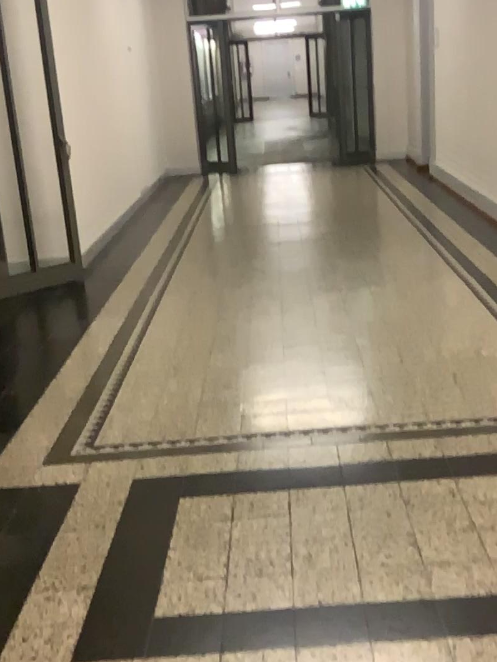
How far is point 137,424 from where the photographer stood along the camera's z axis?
449 cm

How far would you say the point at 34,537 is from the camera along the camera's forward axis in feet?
11.4

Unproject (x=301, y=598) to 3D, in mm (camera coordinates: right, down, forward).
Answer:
(156, 793, 2922)

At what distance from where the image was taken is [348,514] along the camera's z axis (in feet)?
11.3

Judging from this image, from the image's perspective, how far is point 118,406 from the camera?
4765 millimetres

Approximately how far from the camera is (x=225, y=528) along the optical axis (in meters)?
3.41

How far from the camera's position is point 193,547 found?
3.29m

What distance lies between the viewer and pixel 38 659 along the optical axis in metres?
2.71

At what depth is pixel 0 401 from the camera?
4.92 m

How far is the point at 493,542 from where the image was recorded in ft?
10.4
